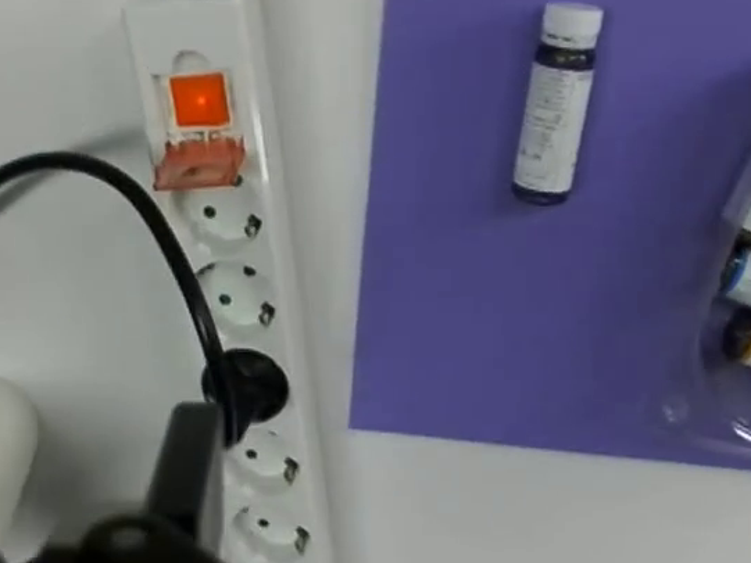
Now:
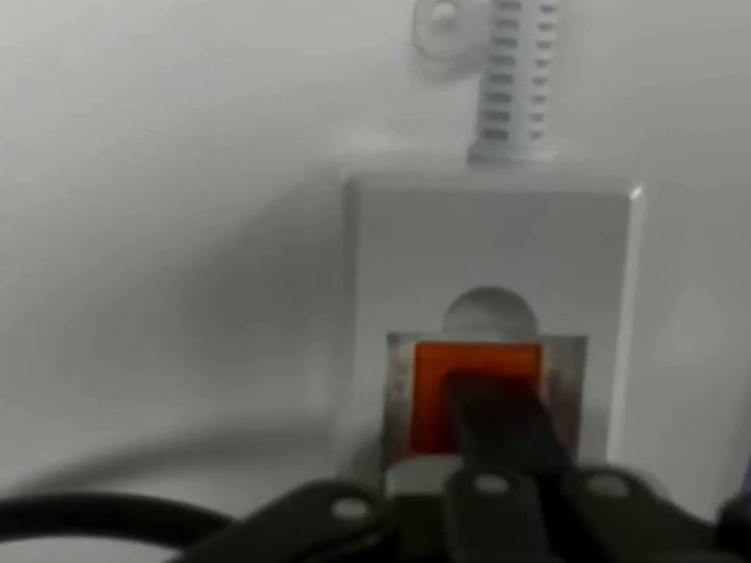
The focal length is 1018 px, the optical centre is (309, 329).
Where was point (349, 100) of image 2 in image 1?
out of view
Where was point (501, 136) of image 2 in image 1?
out of view
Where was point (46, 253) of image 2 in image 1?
[20, 52]
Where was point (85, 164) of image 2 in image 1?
[29, 8]
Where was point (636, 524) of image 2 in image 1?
on the gripper
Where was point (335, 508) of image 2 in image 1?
on the gripper
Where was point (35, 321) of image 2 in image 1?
[21, 85]
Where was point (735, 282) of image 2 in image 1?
[342, 30]
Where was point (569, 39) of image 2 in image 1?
out of view
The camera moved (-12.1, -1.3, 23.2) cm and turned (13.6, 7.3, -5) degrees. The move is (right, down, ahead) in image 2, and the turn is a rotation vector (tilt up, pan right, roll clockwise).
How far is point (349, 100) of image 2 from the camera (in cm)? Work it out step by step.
Same point in image 1: out of view, so can't triangulate
Depth by eye ~ 19.7 cm
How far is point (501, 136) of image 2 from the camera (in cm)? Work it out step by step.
Same point in image 1: out of view, so can't triangulate
Depth by eye ~ 17.8 cm
